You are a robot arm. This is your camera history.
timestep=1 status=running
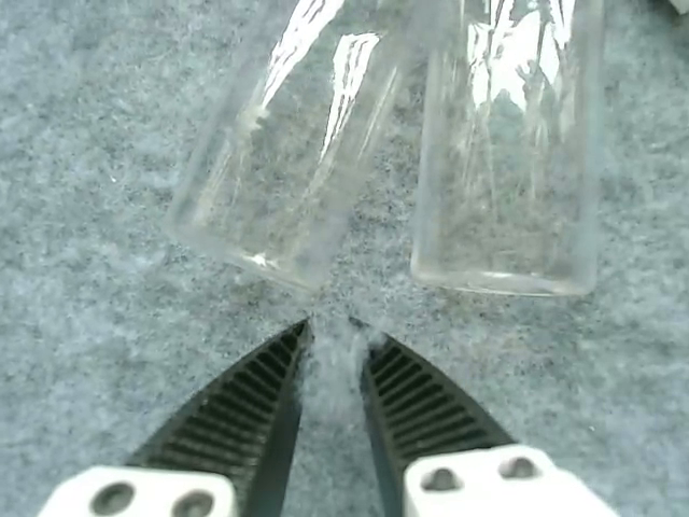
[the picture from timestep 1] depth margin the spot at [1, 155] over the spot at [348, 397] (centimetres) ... 2
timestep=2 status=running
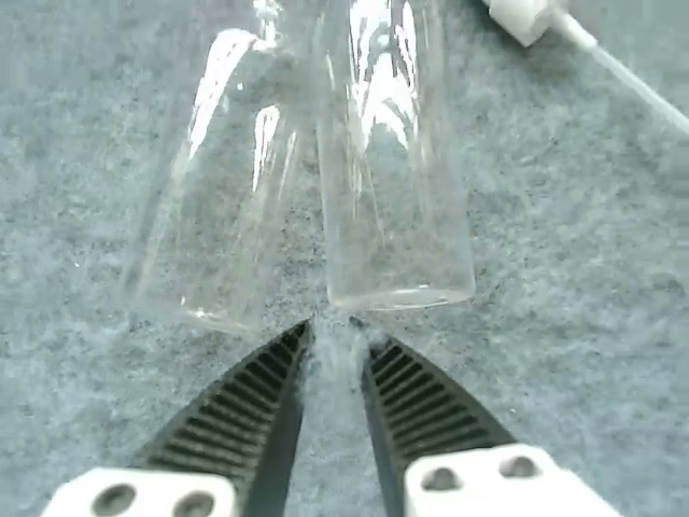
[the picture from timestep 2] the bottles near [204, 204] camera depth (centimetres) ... 17
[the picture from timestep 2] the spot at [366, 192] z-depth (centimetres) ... 16
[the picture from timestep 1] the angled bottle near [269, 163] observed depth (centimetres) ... 14
